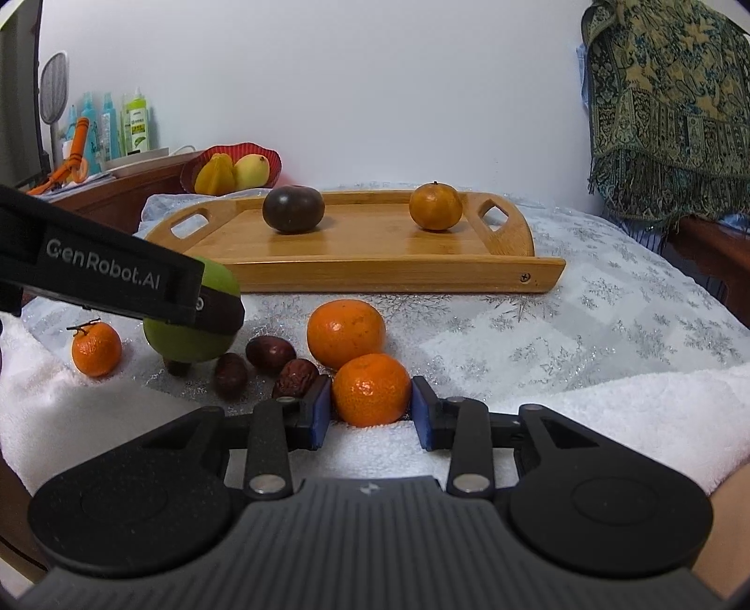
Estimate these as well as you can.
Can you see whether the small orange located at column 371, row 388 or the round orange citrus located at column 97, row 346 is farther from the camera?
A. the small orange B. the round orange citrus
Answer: B
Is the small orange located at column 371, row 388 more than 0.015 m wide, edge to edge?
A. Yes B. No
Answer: A
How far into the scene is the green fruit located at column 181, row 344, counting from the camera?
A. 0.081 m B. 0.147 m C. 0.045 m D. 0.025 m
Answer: B
